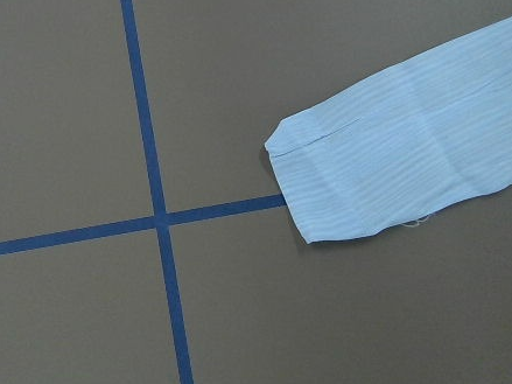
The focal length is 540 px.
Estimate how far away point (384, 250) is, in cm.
43.3
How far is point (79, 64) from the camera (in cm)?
46.9
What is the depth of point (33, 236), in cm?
44.2
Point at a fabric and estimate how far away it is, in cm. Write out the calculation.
Location: (453, 125)
Endpoints: (405, 60), (465, 198)
Apparent size = √((465 - 405)² + (198 - 60)²) = 150 px
True size ≈ 12.3 cm
Depth = focal length · true size / apparent size = 540 · 12.3 / 150 = 44.3 cm
